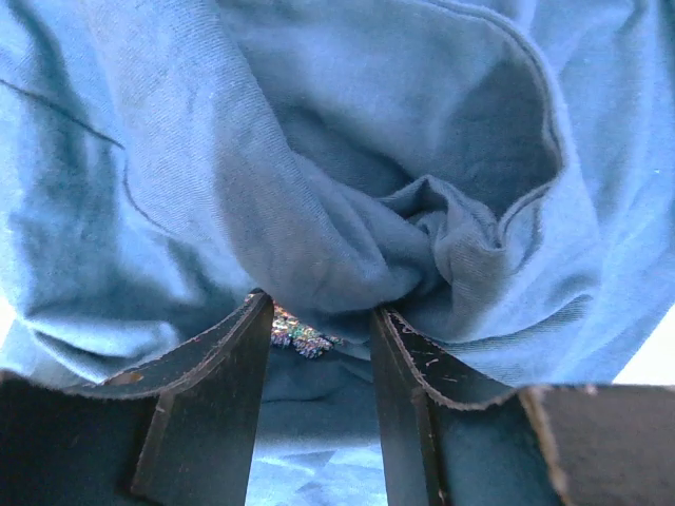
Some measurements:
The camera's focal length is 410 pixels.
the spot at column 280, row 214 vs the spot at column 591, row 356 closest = spot at column 280, row 214
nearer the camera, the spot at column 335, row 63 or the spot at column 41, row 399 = spot at column 41, row 399
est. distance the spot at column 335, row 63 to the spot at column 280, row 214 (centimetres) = 4.8
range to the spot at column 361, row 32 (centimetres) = 11.8
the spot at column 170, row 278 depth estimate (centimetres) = 14.3
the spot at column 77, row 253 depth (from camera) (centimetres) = 13.3
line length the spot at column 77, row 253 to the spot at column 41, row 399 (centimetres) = 11.0
